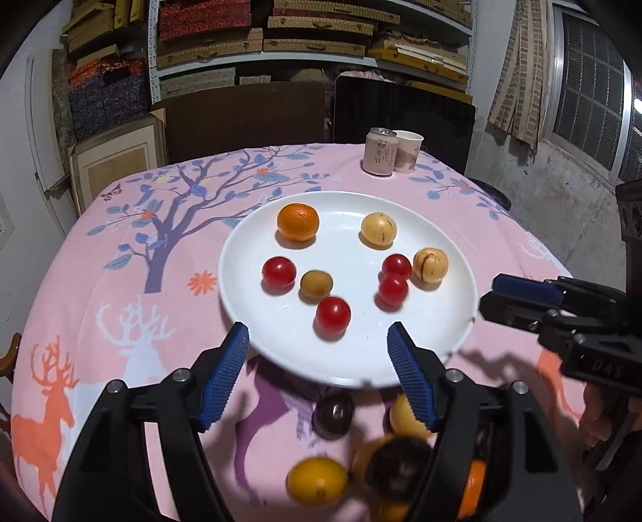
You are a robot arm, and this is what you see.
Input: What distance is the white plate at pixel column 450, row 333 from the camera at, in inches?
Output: About 7.4 in.
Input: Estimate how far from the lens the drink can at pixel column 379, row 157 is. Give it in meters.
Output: About 0.439 m.
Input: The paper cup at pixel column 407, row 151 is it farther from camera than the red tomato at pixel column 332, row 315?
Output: Yes.
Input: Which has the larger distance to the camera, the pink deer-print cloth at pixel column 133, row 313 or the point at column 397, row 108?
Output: The point at column 397, row 108.
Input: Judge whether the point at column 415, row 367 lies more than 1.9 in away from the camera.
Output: Yes.
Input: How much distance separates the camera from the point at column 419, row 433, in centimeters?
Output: About 12.3 cm.
